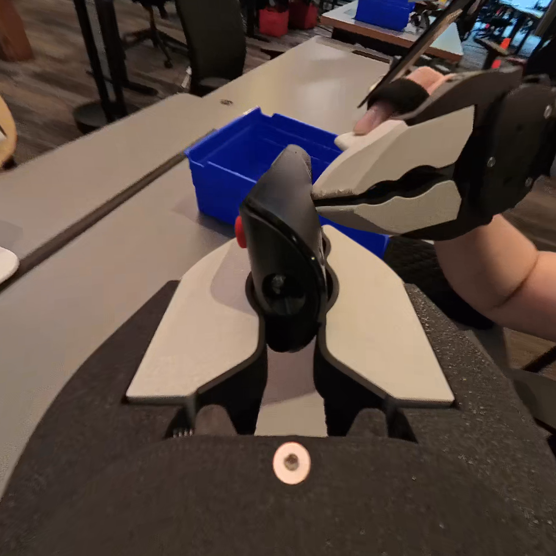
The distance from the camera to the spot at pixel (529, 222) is 188 centimetres.
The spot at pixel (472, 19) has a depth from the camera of 312 centimetres.
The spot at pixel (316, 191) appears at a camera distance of 15 centimetres.
